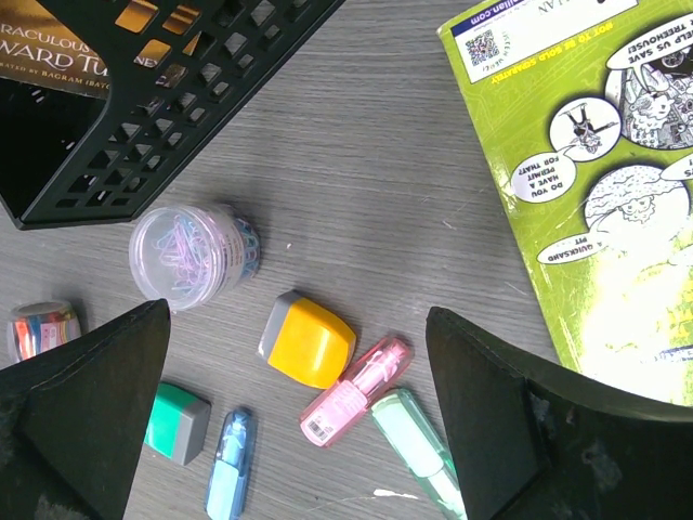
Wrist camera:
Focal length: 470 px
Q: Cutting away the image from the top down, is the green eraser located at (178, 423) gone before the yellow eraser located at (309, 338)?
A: No
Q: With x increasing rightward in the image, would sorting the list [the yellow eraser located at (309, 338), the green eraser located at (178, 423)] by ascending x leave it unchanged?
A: No
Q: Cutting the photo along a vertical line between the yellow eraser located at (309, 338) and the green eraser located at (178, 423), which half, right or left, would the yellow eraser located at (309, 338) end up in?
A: Right
